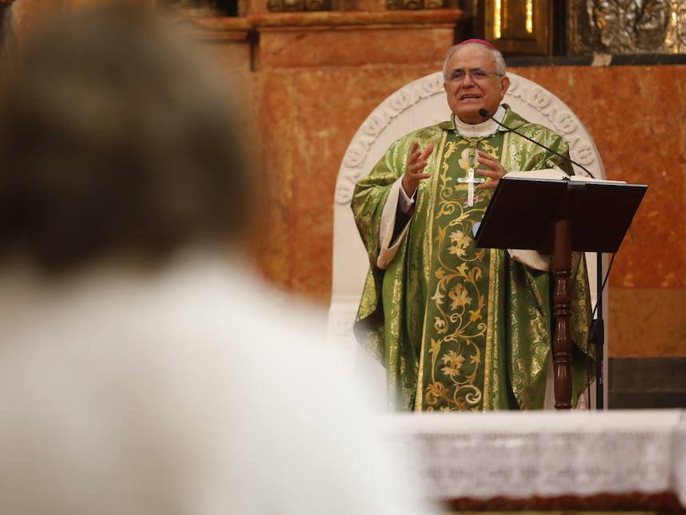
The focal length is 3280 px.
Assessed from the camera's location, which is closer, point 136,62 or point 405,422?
point 136,62

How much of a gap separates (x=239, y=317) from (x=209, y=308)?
0.09 ft

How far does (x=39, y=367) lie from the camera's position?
2504 mm

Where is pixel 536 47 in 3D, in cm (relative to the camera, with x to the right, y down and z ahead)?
(99, -107, 1675)

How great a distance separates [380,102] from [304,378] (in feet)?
43.1

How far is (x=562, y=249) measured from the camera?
1027 cm

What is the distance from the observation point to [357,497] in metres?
2.57

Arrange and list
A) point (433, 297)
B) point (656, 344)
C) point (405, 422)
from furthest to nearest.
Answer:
point (656, 344), point (433, 297), point (405, 422)

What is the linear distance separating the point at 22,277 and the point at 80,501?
0.72 ft

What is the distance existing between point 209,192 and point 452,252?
9615 mm

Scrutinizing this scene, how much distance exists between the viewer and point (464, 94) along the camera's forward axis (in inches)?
476

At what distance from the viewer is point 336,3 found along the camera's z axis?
16.5m

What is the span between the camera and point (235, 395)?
2525 millimetres

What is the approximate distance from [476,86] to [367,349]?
1171 mm

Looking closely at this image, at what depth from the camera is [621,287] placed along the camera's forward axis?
15517 mm

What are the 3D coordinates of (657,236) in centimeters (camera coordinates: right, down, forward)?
(149, -10, 1553)

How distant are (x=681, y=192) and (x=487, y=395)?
3.72 metres

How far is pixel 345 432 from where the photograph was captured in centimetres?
261

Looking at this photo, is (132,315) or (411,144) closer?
(132,315)

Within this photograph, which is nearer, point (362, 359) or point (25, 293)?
point (25, 293)

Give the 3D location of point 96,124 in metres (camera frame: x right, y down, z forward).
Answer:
(-0.19, -0.10, 2.57)

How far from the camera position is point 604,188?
33.3 ft

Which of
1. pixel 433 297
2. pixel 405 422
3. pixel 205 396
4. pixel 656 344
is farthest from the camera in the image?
pixel 656 344
